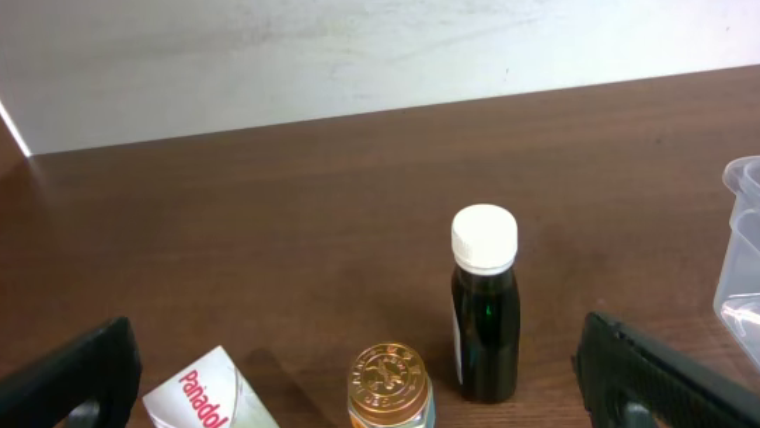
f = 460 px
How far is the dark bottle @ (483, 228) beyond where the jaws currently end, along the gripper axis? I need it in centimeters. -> 10.8 cm ahead.
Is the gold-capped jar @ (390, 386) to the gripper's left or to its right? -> Right, as far as I can tell.
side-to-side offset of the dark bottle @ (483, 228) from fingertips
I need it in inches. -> Something like 2.2 in to the right.
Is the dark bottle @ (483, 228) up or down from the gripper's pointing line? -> It's down.
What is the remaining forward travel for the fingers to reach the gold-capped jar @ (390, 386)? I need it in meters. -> 0.077 m in the pointing direction.
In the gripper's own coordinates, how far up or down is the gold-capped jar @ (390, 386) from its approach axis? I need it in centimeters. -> It's 10.9 cm down in the gripper's frame.
